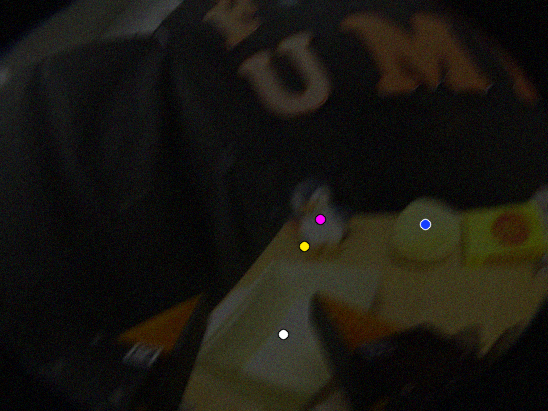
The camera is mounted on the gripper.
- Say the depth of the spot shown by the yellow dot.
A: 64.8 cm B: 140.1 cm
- A
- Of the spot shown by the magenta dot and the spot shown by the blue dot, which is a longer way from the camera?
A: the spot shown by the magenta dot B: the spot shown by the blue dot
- A
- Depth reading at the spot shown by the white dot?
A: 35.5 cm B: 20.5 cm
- A
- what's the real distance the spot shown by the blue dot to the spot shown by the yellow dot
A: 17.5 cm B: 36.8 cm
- B
